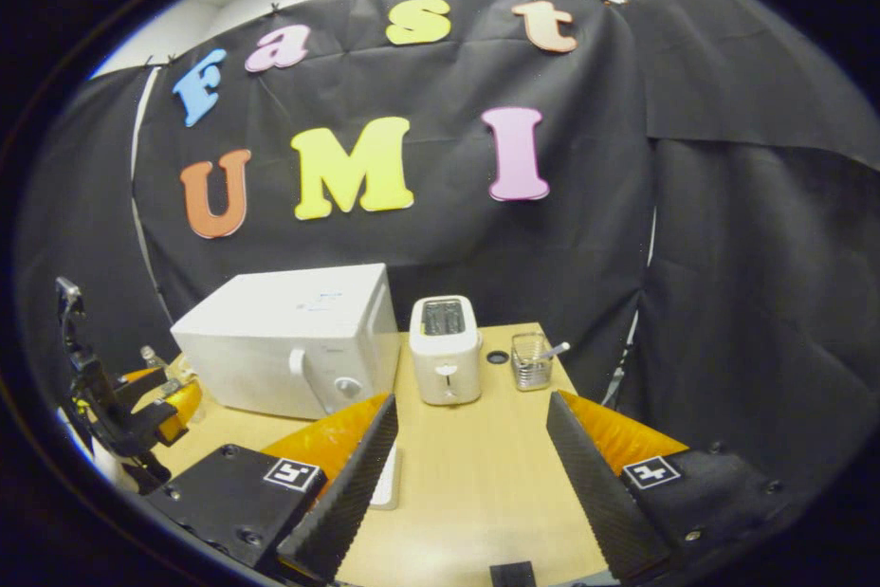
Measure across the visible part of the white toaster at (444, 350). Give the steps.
True size ≈ 12.4 cm
Edges: (411, 350), (479, 350)
Size in pixels = 479 - 411 = 68 px
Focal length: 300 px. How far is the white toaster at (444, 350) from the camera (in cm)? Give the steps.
Distance = focal length · true size / size in pixels = 300 · 12.4 / 68 = 54.7 cm
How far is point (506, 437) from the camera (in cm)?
48.8
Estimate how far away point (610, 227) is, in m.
0.839
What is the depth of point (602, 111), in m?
0.708
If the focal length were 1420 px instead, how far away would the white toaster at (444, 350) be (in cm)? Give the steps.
Distance = focal length · true size / size in pixels = 1420 · 12.4 / 68 = 258.9 cm
